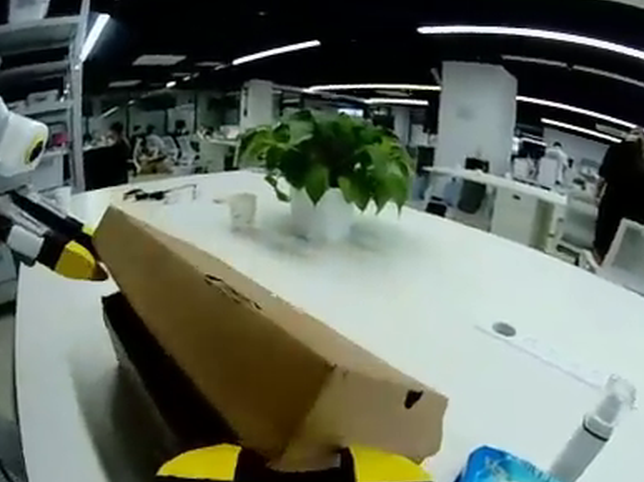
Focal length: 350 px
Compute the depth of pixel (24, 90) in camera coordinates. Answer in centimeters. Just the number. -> 239.2
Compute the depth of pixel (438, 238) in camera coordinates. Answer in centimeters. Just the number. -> 91.5
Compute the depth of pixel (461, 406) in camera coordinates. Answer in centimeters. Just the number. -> 31.9
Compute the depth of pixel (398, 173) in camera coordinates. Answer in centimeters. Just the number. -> 72.5
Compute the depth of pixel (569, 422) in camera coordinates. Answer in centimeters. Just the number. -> 28.4
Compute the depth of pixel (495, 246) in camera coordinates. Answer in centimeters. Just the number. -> 90.9
